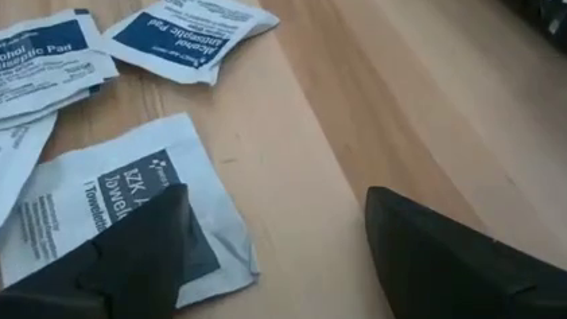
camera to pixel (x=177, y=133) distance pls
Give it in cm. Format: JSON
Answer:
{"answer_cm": 12.4}
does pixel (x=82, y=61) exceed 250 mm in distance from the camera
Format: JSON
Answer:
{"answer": false}
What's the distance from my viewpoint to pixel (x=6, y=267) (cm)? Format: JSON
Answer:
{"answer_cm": 9.8}
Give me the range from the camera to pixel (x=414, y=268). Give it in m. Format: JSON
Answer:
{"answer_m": 0.088}
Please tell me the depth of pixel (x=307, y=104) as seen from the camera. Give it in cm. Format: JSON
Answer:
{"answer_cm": 13.6}
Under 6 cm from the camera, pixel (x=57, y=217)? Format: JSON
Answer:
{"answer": false}
